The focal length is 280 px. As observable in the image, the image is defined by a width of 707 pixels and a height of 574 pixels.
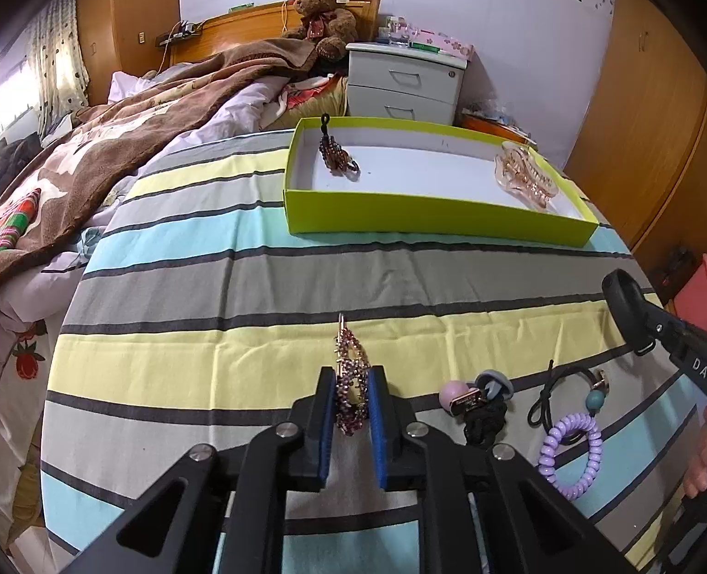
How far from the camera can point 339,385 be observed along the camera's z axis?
117mm

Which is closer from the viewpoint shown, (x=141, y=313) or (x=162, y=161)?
(x=141, y=313)

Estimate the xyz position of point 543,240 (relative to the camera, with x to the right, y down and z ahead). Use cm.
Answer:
(16.0, -4.1, 19.8)

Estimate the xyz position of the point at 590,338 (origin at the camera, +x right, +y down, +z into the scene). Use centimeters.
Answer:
(16.9, 3.4, 14.5)

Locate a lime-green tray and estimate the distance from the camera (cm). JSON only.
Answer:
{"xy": [437, 215], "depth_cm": 17.5}

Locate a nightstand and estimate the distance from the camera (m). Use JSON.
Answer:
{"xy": [401, 82], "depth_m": 0.741}

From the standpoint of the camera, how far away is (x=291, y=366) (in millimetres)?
127

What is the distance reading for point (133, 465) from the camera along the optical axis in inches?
3.35

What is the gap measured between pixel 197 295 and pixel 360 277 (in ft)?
0.32

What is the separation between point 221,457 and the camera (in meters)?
0.07

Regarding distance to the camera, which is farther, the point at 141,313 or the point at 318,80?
the point at 318,80

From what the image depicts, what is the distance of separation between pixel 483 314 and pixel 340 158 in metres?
0.17

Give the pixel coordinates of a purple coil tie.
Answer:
(571,455)

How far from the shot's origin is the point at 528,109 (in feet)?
3.04

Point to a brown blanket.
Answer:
[125,137]

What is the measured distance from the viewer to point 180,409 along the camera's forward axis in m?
0.11

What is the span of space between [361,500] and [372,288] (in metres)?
0.11

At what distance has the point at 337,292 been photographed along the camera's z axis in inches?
6.12

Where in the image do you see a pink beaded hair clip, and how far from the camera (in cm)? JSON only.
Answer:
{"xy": [351, 377], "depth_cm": 12.0}

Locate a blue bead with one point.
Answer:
[595,400]

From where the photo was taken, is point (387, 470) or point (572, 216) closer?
point (387, 470)

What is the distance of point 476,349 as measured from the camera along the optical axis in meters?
0.14

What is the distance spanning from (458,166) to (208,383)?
28.6cm
